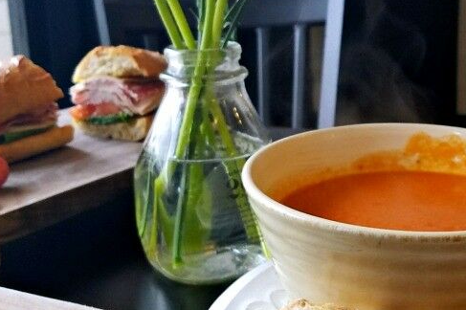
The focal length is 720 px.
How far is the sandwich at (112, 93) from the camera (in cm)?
114.8
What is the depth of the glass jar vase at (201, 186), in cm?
72.0
